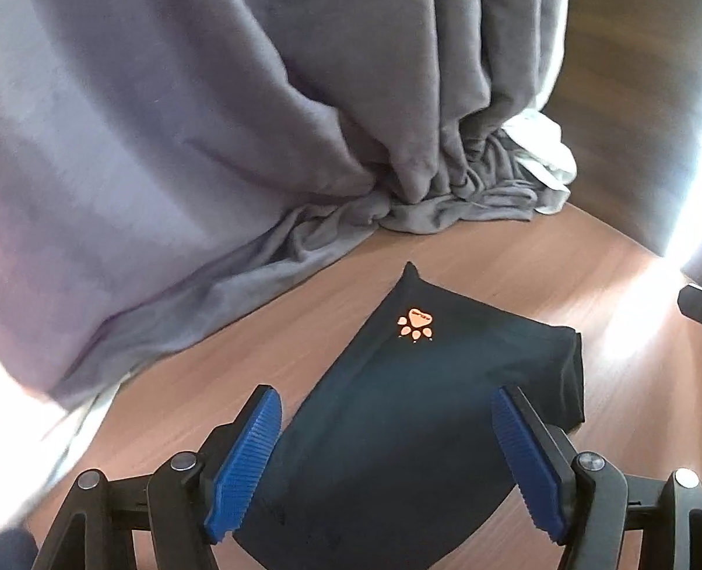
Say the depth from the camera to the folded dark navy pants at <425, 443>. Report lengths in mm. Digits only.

281

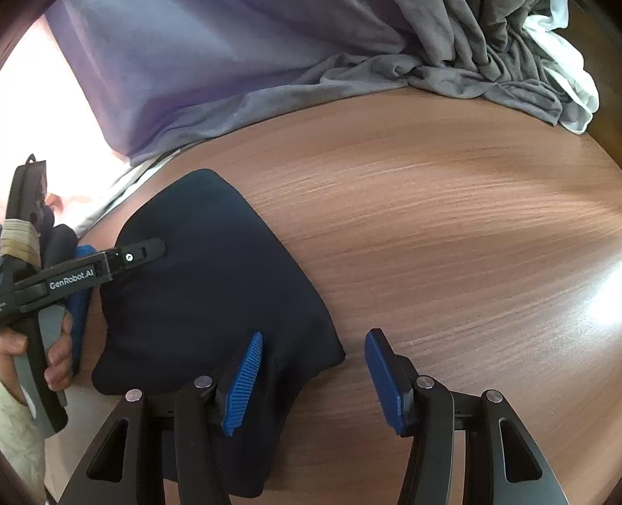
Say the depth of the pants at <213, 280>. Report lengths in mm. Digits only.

161

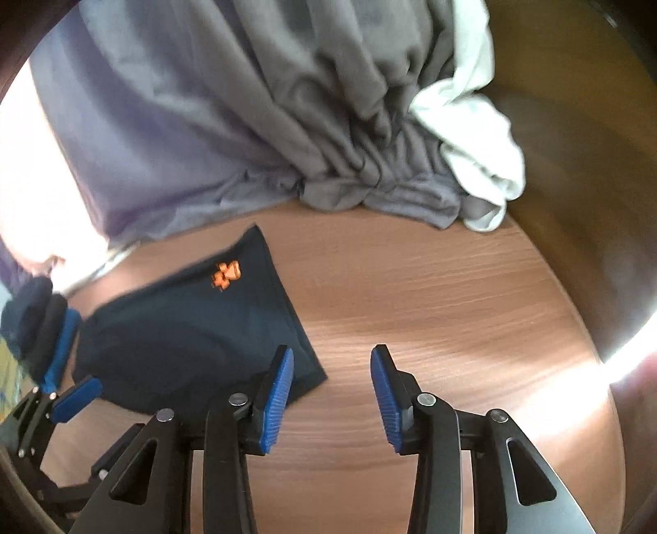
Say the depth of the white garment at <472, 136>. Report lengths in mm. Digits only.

218

